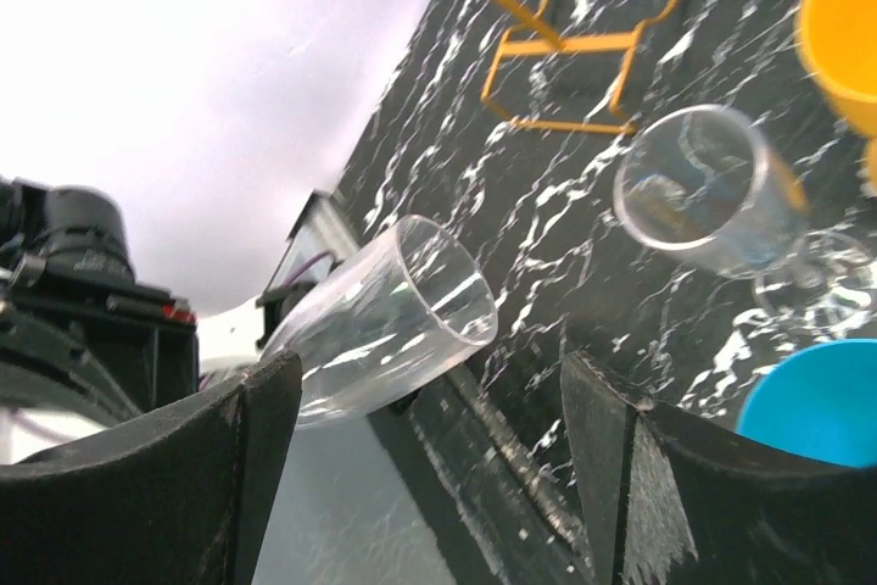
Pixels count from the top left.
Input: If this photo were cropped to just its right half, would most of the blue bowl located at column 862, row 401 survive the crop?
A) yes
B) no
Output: A
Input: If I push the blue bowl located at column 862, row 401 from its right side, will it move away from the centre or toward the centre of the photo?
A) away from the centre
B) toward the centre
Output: B
